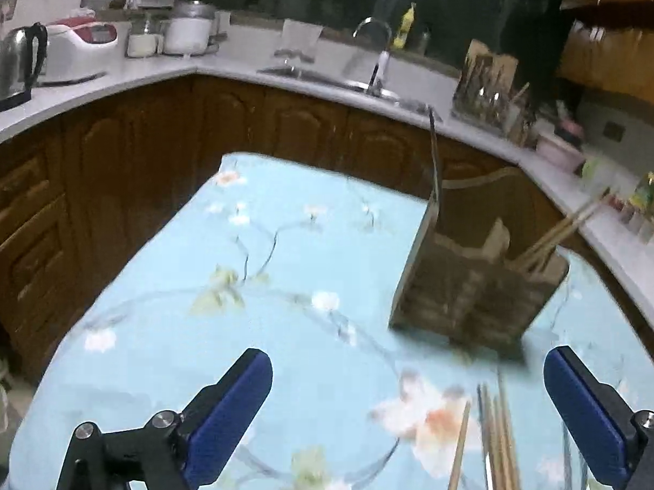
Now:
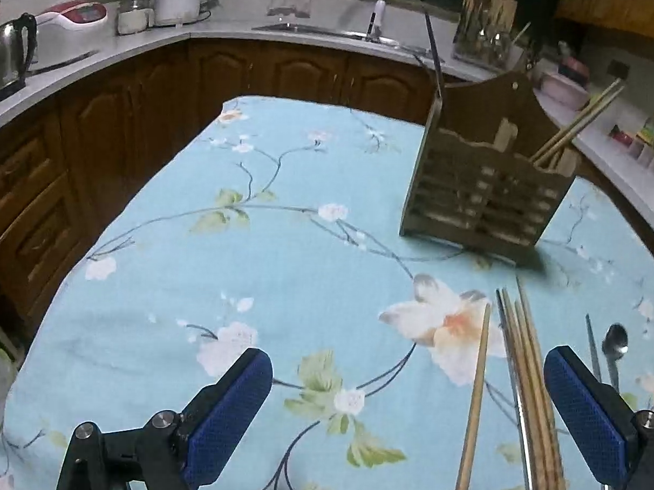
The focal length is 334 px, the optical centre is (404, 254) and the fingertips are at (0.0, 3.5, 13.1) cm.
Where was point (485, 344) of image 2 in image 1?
[462, 440]
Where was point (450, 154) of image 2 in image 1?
[442, 262]
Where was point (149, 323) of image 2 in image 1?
[145, 406]
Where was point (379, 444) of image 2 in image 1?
out of view
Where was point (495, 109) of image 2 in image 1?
[489, 210]
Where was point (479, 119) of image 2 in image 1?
[473, 220]
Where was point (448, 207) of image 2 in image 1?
[436, 308]
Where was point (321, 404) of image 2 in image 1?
out of view
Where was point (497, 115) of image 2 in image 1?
[490, 216]
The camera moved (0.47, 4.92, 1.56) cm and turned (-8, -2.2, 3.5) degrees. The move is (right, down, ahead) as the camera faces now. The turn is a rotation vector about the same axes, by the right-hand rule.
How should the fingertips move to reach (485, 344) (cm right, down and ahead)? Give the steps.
Match in image 1: (462, 440)
Lens distortion: too large to triangulate
Depth by eye ≈ 25.7 cm
Right of the camera ≈ 6.5 cm
Down from the camera ≈ 7.3 cm
Offset = (right, down, depth) - fingertips = (6.5, 7.3, 25.7) - (0.0, 3.5, 13.1) = (6.5, 3.8, 12.6) cm
Between the fingers? no
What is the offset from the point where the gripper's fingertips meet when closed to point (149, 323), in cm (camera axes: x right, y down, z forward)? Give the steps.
Match in image 1: (145, 406)
Lens distortion: too large to triangulate
Depth by eye ≈ 18.1 cm
Right of the camera ≈ -18.1 cm
Down from the camera ≈ 4.9 cm
Offset = (right, down, depth) - fingertips = (-18.1, 4.9, 18.1) - (0.0, 3.5, 13.1) = (-18.1, 1.4, 5.0) cm
Between the fingers? no
